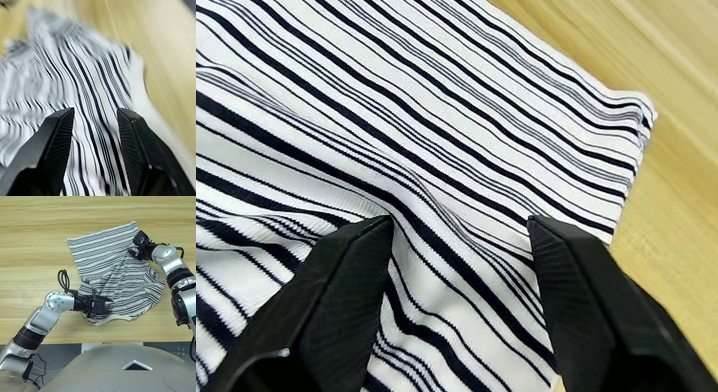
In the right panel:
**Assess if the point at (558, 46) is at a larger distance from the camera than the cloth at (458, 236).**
Yes.

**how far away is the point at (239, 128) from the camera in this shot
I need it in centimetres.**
9.4 centimetres.

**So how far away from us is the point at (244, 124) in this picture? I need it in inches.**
3.7 inches.

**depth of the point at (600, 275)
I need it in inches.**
2.3 inches.

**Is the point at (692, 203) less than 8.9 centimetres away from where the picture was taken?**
No.

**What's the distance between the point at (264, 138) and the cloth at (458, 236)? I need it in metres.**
0.070 metres.

